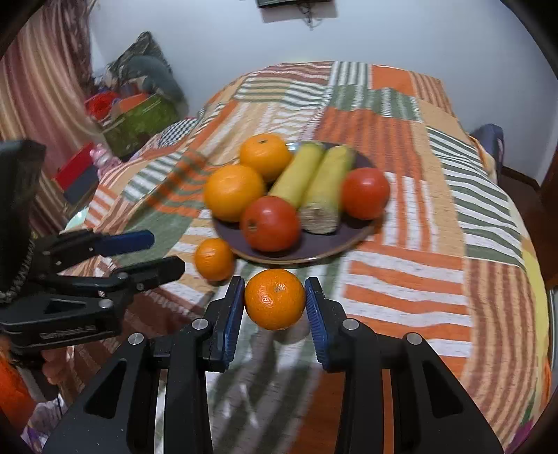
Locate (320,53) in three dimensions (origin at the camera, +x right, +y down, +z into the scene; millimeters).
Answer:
(261, -990, 876)

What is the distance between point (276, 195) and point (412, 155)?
8.15 inches

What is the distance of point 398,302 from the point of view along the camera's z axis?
0.14m

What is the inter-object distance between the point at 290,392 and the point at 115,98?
1792 millimetres

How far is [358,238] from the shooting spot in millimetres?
168

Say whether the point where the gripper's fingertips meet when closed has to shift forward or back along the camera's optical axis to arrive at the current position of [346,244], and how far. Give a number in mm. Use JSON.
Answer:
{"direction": "forward", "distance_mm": 37}

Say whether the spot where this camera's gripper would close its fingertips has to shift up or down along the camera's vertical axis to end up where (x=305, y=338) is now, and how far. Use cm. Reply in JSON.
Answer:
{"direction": "down", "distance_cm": 3.8}

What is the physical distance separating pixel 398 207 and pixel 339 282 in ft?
0.34

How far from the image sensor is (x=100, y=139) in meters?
1.12

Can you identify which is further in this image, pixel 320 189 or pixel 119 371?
pixel 320 189

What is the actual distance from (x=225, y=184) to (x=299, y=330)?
0.15 meters

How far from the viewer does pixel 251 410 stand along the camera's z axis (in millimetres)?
105

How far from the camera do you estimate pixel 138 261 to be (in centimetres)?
22.5

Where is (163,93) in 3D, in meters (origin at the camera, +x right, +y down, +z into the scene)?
(-0.782, -0.979, 1.149)

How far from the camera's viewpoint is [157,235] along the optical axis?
9.90 inches

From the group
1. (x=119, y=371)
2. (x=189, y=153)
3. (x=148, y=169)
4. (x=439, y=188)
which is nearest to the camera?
(x=119, y=371)

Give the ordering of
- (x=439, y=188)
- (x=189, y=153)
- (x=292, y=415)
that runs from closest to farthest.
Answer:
(x=292, y=415)
(x=439, y=188)
(x=189, y=153)

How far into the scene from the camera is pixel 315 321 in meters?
0.09

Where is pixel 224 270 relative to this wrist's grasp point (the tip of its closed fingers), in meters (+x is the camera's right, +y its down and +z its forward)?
(-0.042, -0.005, 0.046)

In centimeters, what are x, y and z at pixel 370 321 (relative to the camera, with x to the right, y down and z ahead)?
(6.8, 6.3, 13.1)

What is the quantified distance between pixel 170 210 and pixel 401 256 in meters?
0.29

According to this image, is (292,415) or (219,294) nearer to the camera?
(292,415)

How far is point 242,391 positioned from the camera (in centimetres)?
11.6

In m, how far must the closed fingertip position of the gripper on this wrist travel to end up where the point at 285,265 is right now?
0.05

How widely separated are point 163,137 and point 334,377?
102.6 cm

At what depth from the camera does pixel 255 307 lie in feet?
0.34

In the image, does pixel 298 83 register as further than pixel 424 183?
Yes
